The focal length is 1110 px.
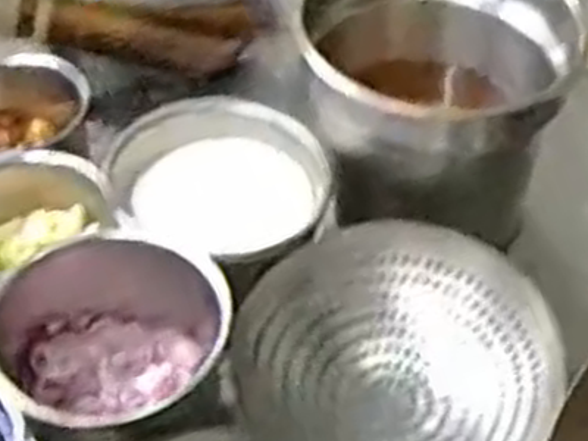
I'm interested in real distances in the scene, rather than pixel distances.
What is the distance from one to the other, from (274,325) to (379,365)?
0.091 meters

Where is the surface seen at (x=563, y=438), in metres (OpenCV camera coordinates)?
(0.159, 0.128, 0.639)

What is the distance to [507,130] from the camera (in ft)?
2.766

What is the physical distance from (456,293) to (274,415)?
7.36 inches

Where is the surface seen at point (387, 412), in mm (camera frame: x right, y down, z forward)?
(73, 150, 856)

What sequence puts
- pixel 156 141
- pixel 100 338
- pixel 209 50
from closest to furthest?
pixel 100 338
pixel 156 141
pixel 209 50

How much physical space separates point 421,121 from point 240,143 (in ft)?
0.595

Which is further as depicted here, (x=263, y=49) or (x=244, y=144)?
(x=263, y=49)

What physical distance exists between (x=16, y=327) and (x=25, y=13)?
15.34 inches

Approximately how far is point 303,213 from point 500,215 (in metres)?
0.210

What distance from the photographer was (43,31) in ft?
3.668

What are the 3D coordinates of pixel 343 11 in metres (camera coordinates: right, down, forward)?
(0.045, -0.190, 1.008)

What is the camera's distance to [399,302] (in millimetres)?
890

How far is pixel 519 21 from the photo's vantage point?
0.936 metres

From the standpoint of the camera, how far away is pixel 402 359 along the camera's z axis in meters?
0.877

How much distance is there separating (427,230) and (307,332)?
12.8 centimetres

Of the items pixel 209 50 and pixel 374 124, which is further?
pixel 209 50

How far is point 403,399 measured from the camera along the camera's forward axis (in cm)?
86.1

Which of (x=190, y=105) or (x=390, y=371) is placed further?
(x=190, y=105)

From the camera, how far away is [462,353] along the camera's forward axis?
2.832ft

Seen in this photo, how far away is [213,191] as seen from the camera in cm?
90.9

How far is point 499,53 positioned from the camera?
1.029 m

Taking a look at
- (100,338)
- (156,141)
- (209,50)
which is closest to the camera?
(100,338)
